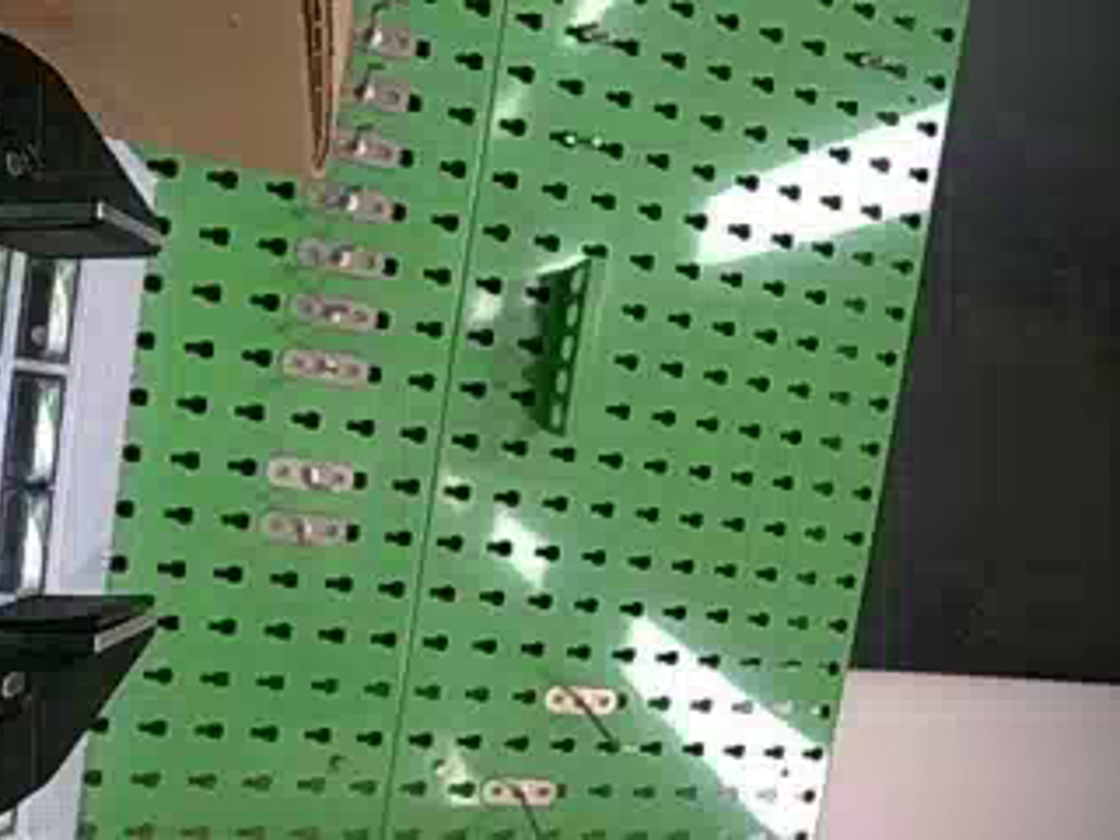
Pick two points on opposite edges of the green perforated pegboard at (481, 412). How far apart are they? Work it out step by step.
Real span ≈ 79.2 cm
Opposite edges: (142, 376), (883, 456)
Span in pixels = √((883 − 142)² + (456 − 376)²) = 745 px
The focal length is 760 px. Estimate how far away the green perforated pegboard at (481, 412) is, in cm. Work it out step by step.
Distance from the camera = focal length × real span ÷ span in pixels = 760 × 79.2 ÷ 745 = 80.8 cm
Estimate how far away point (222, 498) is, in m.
0.710
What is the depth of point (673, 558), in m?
0.814
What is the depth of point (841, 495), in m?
0.853
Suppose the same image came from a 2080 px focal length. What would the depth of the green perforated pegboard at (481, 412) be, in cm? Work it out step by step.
Distance from the camera = focal length × real span ÷ span in pixels = 2080 × 79.2 ÷ 745 = 221.1 cm
